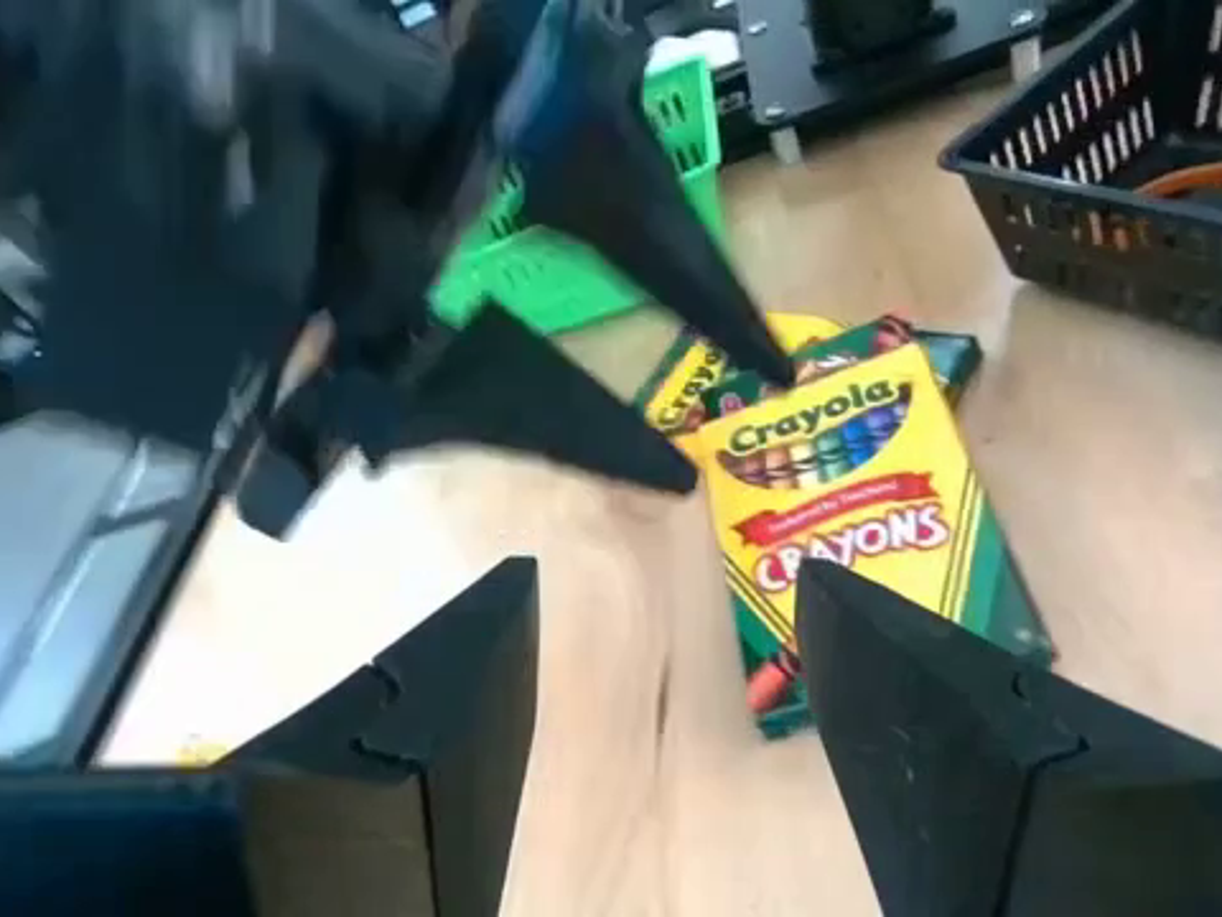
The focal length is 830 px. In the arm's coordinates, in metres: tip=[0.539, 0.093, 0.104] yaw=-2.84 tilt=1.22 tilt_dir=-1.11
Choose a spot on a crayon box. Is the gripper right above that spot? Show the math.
Crayon box: pixel (843, 485)
Spot straight below the gripper: (857, 891)
Gap right in the picture ≈ 0.022 m
Gap up in the picture ≈ 0.096 m
Picture right, in the arm's axes = (cos(yaw), sin(yaw)) = (cos(-2.84), sin(-2.84)) = (-0.955, -0.297)
Picture up, in the arm's axes = (-sin(yaw), cos(yaw)) = (0.297, -0.955)
Move = gap right × picture right + gap up × picture up = 0.022 × (-0.955, -0.297) + 0.096 × (0.297, -0.955) = (0.008, -0.098) m
Goal = tip + move = (0.539, 0.093) + (0.008, -0.098) = (0.547, -0.005) m
Distance to move = √(0.008² + (-0.098)²) = 0.098 m
Lined up (within 0.02 m)? 0.098 ≥ 0.02, so no
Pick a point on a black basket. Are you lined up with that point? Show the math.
Black basket: pixel (1200, 80)
Spot straight below the gripper: (857, 891)
Gap right in the picture ≈ 0.171 m
Gap up in the picture ≈ 0.221 m
Picture right, in the arm's axes = (cos(yaw), sin(yaw)) = (cos(-2.84), sin(-2.84)) = (-0.955, -0.297)
Picture up, in the arm's axes = (-sin(yaw), cos(yaw)) = (0.297, -0.955)
Move = gap right × picture right + gap up × picture up = 0.171 × (-0.955, -0.297) + 0.221 × (0.297, -0.955) = (-0.098, -0.262) m
Goal = tip + move = (0.539, 0.093) + (-0.098, -0.262) = (0.441, -0.169) m
Distance to move = √((-0.098)² + (-0.262)²) = 0.280 m
Lined up (within 0.02 m)? 0.280 ≥ 0.02, so no
